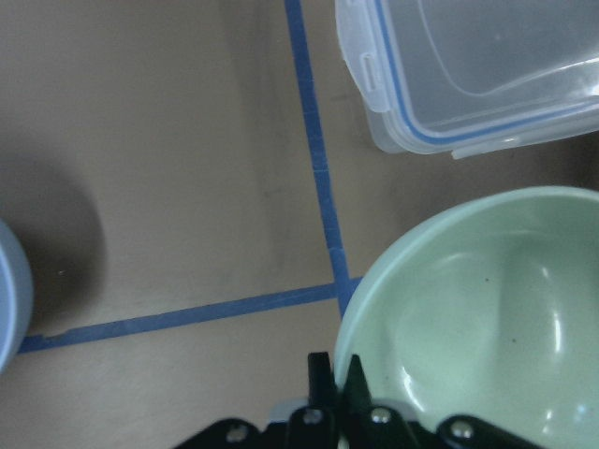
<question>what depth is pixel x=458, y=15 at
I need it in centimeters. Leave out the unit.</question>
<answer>19.8</answer>
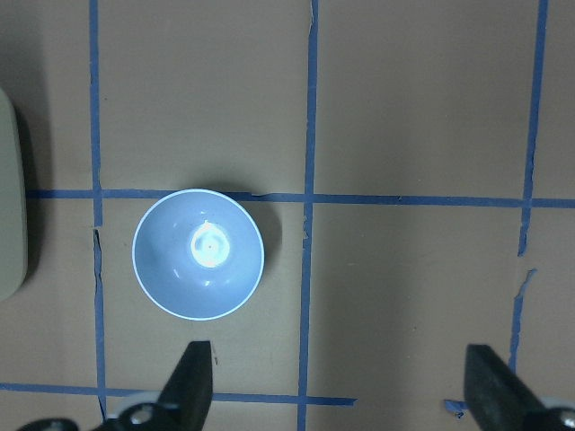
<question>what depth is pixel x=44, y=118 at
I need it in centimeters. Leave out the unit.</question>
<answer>47.2</answer>
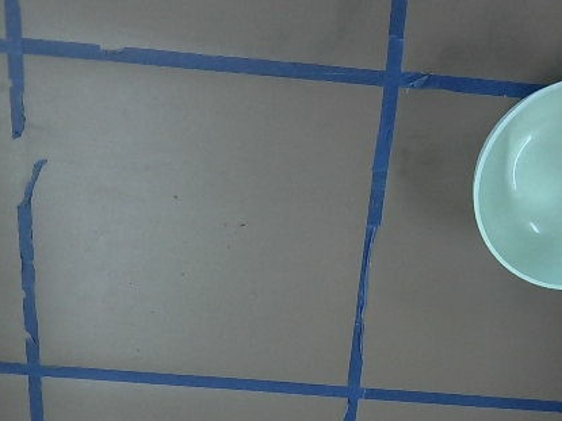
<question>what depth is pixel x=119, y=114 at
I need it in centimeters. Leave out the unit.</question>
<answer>43.7</answer>
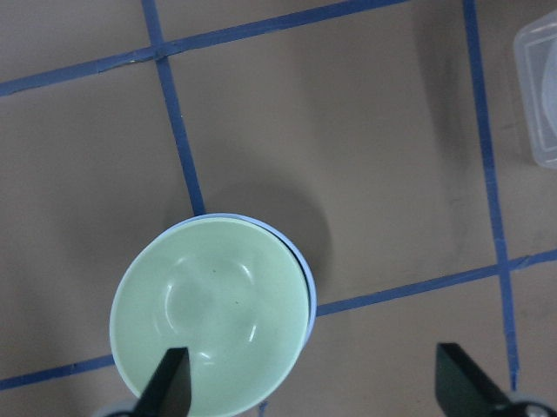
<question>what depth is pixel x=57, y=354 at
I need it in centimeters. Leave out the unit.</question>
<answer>35.2</answer>
